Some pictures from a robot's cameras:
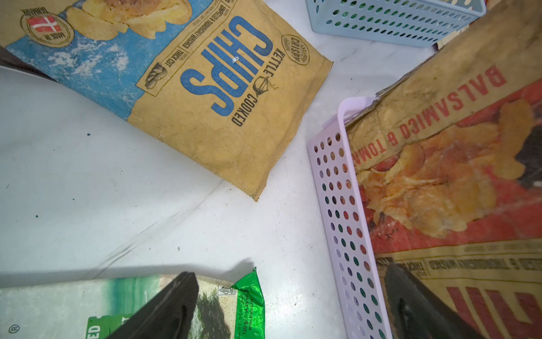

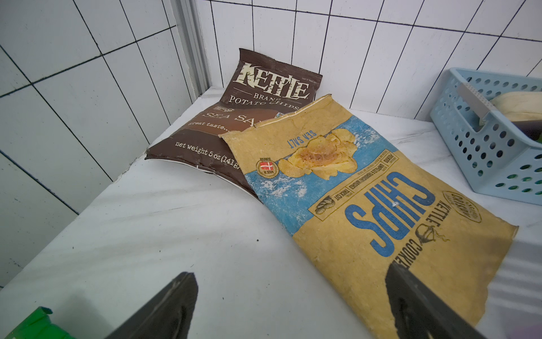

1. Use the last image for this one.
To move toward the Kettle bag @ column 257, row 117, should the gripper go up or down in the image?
up
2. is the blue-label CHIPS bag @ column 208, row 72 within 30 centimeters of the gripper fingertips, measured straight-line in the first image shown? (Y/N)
Y
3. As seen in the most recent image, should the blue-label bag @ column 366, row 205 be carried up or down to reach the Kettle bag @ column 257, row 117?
up
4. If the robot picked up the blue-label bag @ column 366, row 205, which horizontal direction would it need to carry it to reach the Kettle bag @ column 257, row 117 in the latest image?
left
